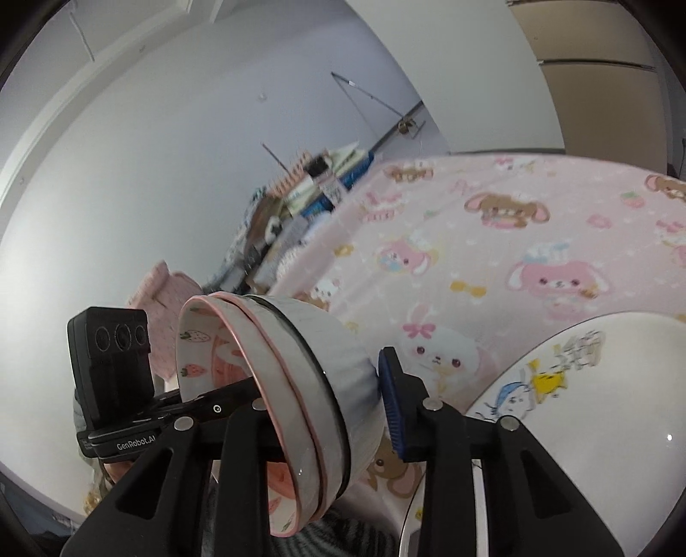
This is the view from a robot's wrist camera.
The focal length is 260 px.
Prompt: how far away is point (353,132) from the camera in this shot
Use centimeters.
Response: about 257.0 centimeters

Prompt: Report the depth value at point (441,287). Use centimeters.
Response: about 23.2 centimeters

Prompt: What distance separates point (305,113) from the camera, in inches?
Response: about 87.1 inches

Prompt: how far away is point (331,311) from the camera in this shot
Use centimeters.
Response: about 30.2 centimeters

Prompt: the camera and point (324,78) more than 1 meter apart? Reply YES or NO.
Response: YES

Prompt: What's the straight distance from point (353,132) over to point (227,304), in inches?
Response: about 118.8 inches

